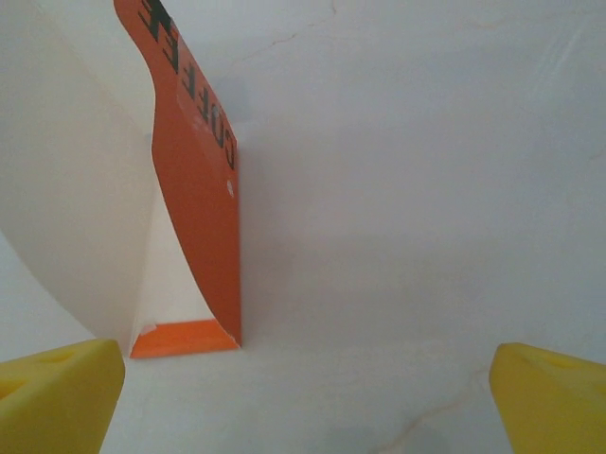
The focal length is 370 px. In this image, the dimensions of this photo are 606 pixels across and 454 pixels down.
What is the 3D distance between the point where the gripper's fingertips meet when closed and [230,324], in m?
0.077

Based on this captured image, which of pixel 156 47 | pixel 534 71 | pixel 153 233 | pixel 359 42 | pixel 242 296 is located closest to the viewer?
pixel 156 47

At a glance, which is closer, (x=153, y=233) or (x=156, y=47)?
(x=156, y=47)

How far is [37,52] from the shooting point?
15.3 cm

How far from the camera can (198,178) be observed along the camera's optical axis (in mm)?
154

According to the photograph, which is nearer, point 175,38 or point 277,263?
point 175,38

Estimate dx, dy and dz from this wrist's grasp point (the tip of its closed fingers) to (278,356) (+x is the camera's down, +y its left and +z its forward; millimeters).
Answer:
(26, 12, 78)

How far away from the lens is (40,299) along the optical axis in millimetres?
198

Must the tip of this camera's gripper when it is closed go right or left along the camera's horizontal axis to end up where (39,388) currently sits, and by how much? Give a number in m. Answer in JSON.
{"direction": "left", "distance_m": 0.049}

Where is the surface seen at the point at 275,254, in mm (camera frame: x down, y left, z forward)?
(15, 14, 199)

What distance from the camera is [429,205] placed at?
0.207m

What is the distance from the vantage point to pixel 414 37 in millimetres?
288

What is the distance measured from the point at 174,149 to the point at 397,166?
0.447ft

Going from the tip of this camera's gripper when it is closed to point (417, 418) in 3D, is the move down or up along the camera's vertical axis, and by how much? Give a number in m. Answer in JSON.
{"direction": "down", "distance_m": 0.046}

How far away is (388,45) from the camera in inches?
11.23

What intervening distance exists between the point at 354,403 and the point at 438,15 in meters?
0.299

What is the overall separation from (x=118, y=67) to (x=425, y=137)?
0.585 feet

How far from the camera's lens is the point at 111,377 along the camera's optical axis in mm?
90

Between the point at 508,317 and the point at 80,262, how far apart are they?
19.1 cm

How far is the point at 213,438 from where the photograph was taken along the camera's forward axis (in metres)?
0.156

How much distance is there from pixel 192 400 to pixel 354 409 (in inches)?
2.81

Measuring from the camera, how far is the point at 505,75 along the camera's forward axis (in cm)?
25.7

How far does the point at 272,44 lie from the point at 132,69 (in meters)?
0.143

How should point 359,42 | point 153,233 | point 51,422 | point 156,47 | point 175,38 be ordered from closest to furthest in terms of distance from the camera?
point 51,422
point 156,47
point 175,38
point 153,233
point 359,42

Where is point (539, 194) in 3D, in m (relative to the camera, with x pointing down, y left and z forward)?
(-0.018, -0.132, 0.205)

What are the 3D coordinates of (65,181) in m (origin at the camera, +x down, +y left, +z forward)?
(-0.019, 0.098, 0.154)

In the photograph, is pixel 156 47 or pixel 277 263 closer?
pixel 156 47
